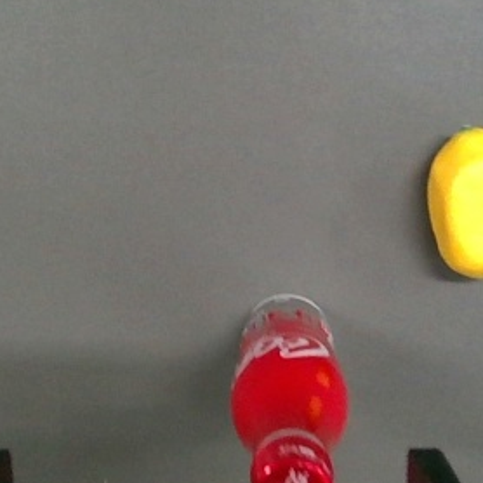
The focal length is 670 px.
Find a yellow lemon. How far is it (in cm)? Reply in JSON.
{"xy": [482, 209], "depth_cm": 34.9}
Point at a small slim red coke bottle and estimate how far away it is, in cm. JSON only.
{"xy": [289, 383], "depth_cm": 27.2}
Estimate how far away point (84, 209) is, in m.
0.40
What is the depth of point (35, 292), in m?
0.40
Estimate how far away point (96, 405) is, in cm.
41.2
